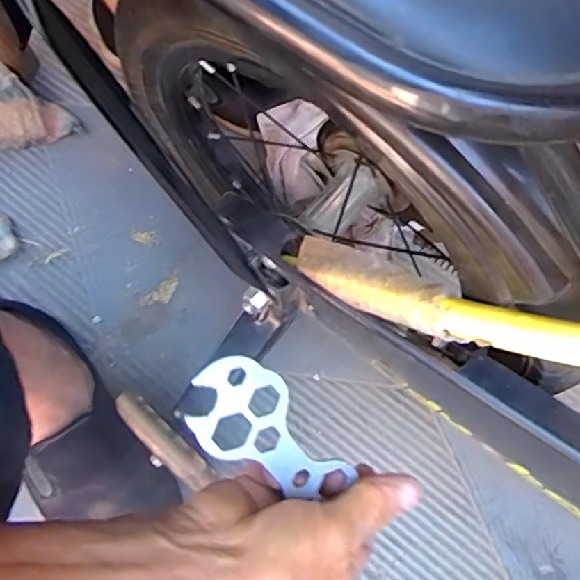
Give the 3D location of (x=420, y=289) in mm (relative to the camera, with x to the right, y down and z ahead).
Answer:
(56, 0, 241)

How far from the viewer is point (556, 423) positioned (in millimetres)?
248

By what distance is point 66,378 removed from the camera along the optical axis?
0.405 metres

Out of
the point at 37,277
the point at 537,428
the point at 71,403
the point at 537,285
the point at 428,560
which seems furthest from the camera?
the point at 37,277

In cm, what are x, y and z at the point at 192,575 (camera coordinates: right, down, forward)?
(-3.6, 10.6, 20.7)

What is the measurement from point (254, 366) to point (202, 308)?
10.94 inches

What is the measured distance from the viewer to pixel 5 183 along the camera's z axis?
1.823ft

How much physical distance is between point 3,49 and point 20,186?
0.132m

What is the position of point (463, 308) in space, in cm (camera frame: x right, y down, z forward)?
(7.0, 0.7, 22.5)

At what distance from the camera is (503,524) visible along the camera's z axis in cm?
45.7

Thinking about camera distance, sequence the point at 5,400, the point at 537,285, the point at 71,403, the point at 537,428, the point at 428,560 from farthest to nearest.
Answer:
the point at 428,560, the point at 71,403, the point at 5,400, the point at 537,428, the point at 537,285

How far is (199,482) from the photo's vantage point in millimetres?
375

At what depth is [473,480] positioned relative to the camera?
1.532ft

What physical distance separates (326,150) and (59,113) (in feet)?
1.114

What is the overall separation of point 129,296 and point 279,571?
1.134 feet

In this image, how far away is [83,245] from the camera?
1.750ft

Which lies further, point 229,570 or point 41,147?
point 41,147

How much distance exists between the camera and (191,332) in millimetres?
505

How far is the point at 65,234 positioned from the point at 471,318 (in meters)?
0.433

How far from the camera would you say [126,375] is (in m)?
0.494

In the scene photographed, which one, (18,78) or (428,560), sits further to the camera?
(18,78)

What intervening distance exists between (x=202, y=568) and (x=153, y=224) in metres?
0.382

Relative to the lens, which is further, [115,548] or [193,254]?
[193,254]
